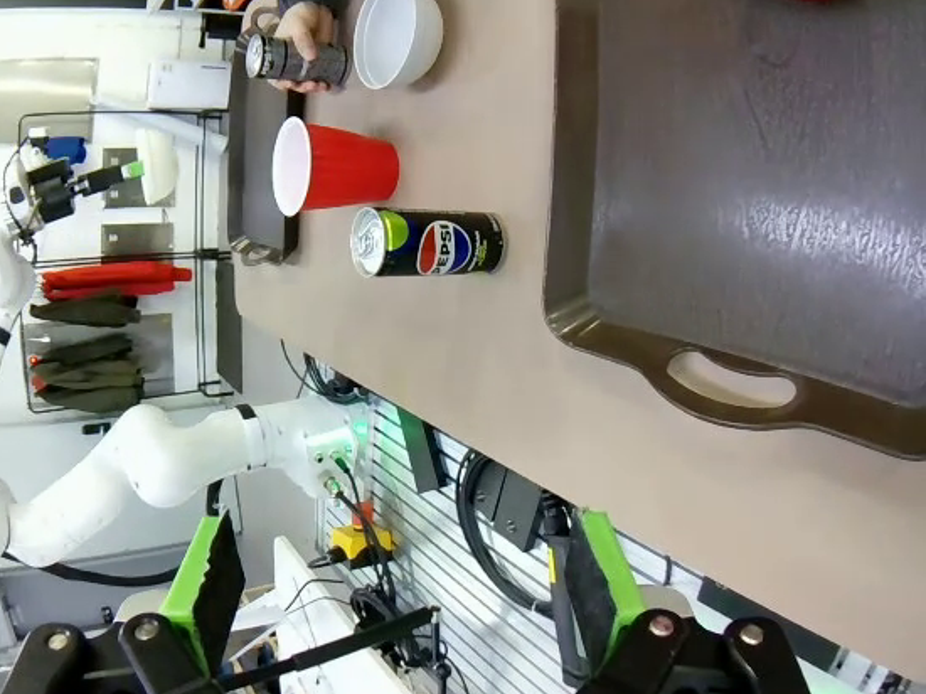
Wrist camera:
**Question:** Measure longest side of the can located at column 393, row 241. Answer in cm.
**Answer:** Along its longest axis, the can located at column 393, row 241 measures 12.2 centimetres.

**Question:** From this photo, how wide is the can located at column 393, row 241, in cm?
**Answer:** The span of the can located at column 393, row 241 from edge to edge is 4.7 centimetres.

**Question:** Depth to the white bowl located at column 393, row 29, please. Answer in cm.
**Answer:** The white bowl located at column 393, row 29 is at a depth of 55.6 centimetres.

